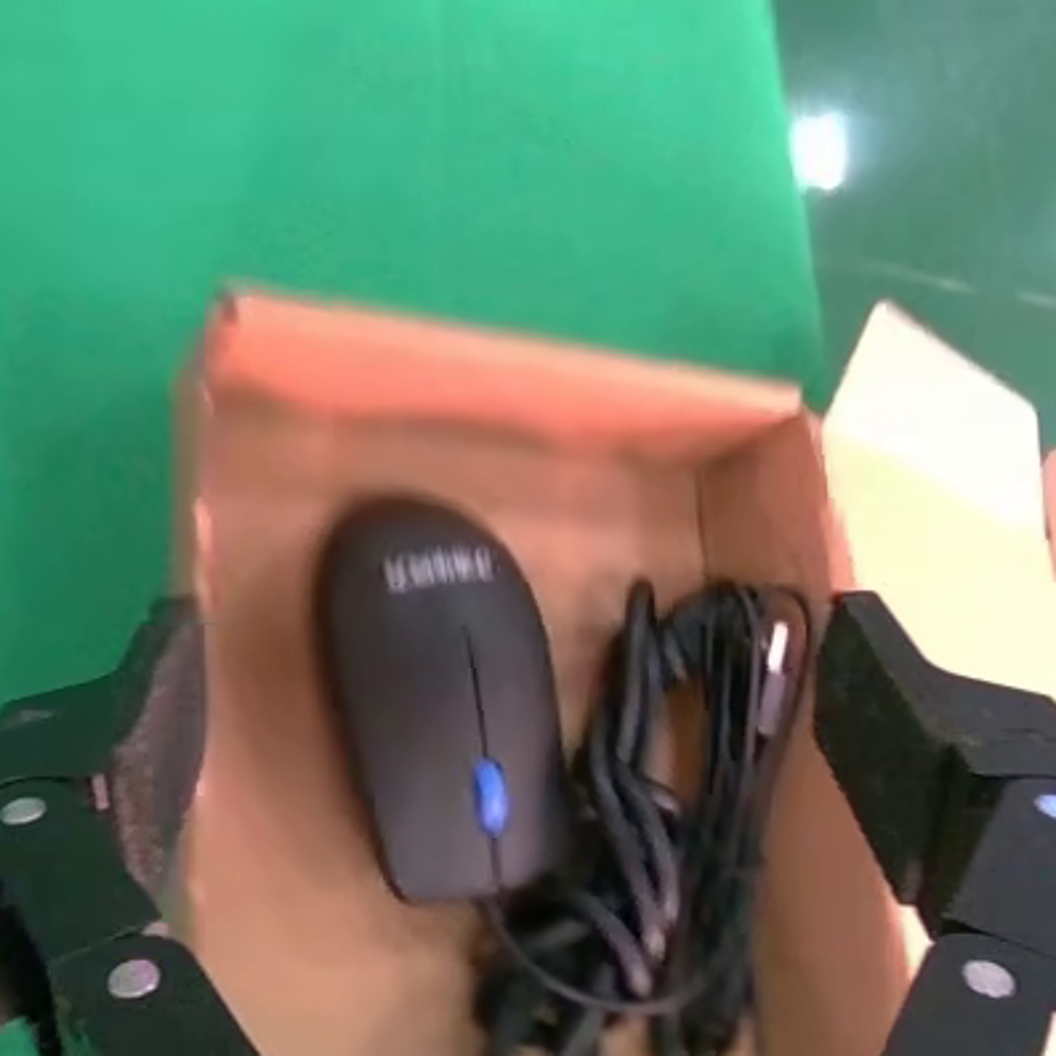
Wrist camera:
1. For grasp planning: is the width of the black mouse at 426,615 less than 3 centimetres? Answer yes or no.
No
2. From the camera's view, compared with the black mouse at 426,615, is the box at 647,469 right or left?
Right
